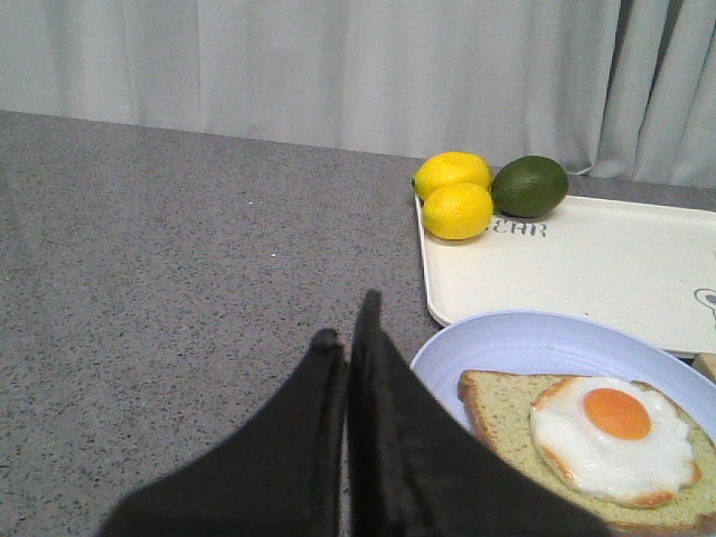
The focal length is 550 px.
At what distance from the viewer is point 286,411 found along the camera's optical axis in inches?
3.31

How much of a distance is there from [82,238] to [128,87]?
0.961ft

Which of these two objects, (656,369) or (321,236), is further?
(321,236)

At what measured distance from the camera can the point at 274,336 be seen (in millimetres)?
412

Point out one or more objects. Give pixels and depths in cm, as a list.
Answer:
- plate (493, 348): 40.9 cm

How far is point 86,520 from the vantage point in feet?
0.92

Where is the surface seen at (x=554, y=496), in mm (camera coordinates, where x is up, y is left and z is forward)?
(-29, -22, 64)

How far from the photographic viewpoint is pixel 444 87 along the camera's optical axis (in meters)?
0.70

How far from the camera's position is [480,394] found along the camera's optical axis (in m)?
0.35

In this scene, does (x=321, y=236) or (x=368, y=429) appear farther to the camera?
(x=321, y=236)

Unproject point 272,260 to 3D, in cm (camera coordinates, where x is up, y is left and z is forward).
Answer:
(-1.5, 7.9, 49.9)

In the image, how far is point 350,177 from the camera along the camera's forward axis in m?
0.67

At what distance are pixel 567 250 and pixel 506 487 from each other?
53.8 cm

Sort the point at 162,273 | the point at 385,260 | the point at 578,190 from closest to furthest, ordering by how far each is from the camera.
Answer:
the point at 162,273, the point at 385,260, the point at 578,190

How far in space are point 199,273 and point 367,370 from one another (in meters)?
0.39

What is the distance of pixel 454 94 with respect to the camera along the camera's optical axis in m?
0.71

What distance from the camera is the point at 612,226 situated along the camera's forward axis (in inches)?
24.36

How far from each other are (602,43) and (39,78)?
2.300 feet
